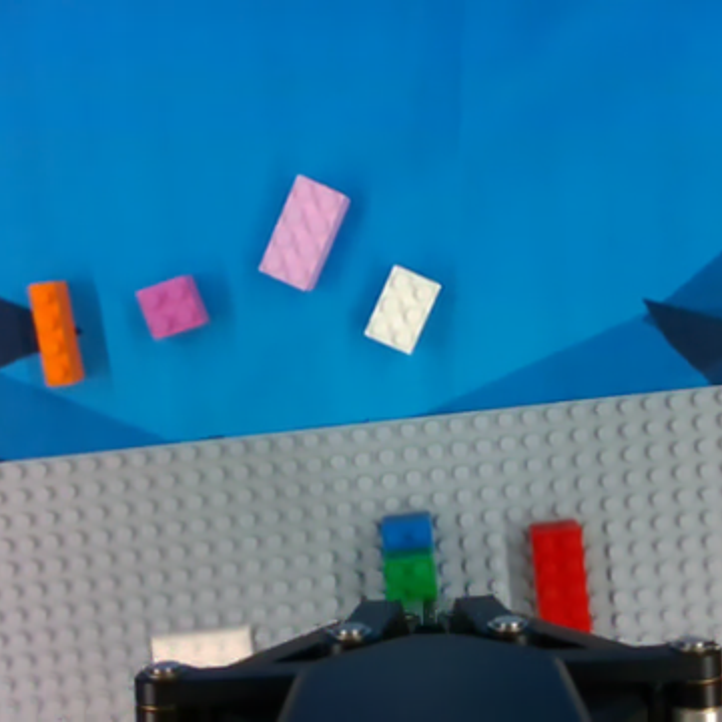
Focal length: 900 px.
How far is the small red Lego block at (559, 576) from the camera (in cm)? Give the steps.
Physical span ≈ 1.6 cm
Endpoints: (536, 579), (584, 574)
Apparent span = sqrt((584 - 536)^2 + (579 - 574)^2) = 48 px
Distance from the camera = focal length * physical span / apparent span = 900 * 1.6 / 48 = 30.0 cm
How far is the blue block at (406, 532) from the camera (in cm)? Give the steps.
Physical span ≈ 1.6 cm
Endpoints: (382, 535), (432, 530)
Apparent span = sqrt((432 - 382)^2 + (535 - 530)^2) = 50 px
Distance from the camera = focal length * physical span / apparent span = 900 * 1.6 / 50 = 28.8 cm
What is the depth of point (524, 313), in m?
0.29
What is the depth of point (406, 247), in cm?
29.1
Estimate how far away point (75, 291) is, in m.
0.29
